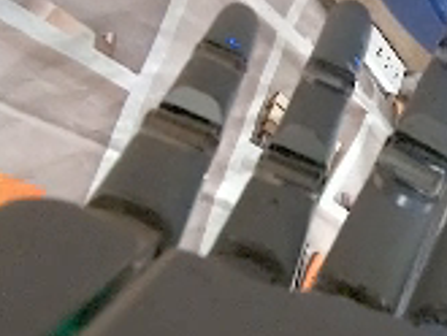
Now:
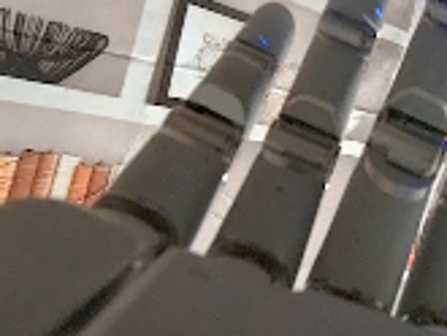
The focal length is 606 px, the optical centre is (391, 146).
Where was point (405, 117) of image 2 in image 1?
moved
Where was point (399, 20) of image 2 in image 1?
hidden
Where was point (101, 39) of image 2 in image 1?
out of view
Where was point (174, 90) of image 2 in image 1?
out of view
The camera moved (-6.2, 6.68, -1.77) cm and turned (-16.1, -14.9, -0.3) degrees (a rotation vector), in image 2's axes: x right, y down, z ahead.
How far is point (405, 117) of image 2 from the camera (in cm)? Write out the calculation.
In image 1: it moved, so can't triangulate
Estimated depth ≈ 12.4 cm
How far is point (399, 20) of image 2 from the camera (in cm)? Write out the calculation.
In image 1: hidden, so can't triangulate
Estimated depth ≈ 72.7 cm
